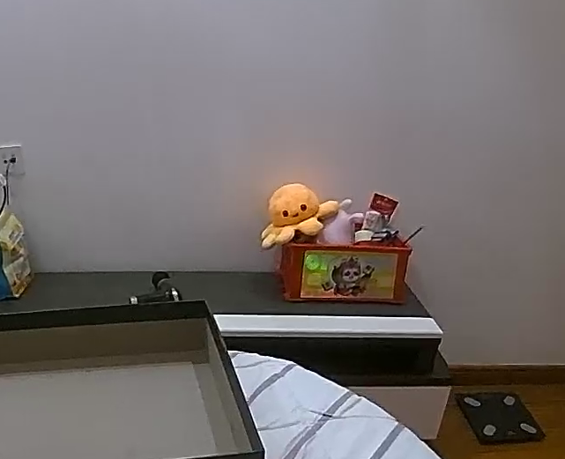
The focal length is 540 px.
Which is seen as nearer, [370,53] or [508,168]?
[370,53]

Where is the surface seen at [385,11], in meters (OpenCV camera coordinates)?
(0.306, -0.621, 1.439)

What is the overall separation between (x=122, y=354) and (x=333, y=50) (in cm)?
117.1

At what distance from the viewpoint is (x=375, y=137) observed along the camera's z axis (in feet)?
5.045

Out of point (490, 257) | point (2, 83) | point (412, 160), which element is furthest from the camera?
point (490, 257)

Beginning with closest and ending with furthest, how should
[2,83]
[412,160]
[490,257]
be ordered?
1. [2,83]
2. [412,160]
3. [490,257]

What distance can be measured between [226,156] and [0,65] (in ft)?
2.243

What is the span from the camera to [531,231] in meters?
1.682

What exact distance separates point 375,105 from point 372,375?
74.0 cm

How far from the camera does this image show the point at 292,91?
57.96 inches

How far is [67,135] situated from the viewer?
1413mm

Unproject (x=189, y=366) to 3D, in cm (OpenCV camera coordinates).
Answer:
(-9.0, 13.1, 50.8)

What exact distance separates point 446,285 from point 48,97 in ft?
4.305

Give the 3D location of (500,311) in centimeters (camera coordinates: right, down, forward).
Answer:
(75.3, 24.4, 175.2)

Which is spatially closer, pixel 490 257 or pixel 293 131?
pixel 293 131

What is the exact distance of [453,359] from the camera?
1.775 m

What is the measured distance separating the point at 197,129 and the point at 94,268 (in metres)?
0.505

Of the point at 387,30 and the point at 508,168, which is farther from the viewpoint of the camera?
the point at 508,168

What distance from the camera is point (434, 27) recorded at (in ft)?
4.810

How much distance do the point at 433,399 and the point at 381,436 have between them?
1.009 metres

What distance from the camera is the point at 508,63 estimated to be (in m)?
1.519

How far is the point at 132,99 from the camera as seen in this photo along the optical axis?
55.73 inches

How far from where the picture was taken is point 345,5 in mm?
1419
